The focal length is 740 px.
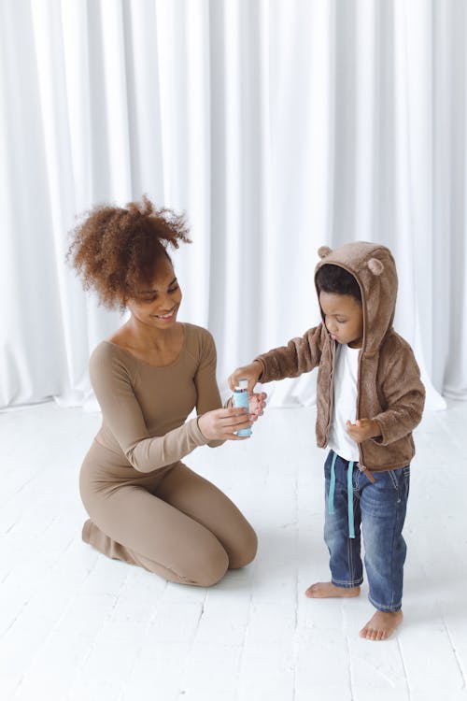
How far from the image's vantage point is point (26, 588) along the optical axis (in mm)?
2039

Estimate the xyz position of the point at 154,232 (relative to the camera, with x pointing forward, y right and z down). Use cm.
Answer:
(197, -21, -31)

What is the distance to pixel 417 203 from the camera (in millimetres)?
3568

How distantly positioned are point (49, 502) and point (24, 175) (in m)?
1.85

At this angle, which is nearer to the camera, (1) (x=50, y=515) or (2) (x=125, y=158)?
(1) (x=50, y=515)

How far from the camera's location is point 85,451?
3.11 metres

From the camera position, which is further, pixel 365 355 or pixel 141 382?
pixel 141 382

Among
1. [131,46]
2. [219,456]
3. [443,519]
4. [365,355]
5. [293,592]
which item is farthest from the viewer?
[131,46]

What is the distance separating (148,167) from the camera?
3678mm

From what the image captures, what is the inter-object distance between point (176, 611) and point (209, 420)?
514 millimetres

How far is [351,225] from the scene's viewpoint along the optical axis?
12.2ft

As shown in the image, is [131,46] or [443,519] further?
[131,46]

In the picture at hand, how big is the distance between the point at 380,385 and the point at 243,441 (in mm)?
1530

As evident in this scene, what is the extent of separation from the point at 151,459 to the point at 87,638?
458 millimetres

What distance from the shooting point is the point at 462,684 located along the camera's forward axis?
5.23 ft

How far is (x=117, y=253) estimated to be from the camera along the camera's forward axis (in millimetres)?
1890

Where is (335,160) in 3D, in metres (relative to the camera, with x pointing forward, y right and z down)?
(3.65, 0.50, -0.93)

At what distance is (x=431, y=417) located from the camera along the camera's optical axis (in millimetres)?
3441

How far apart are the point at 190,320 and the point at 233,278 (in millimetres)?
310

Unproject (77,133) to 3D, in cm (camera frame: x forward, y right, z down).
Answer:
(357, -75, -104)

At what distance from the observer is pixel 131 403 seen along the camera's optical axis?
2.00 metres

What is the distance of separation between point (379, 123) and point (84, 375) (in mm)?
1938

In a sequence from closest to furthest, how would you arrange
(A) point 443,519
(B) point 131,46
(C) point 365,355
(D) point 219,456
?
1. (C) point 365,355
2. (A) point 443,519
3. (D) point 219,456
4. (B) point 131,46
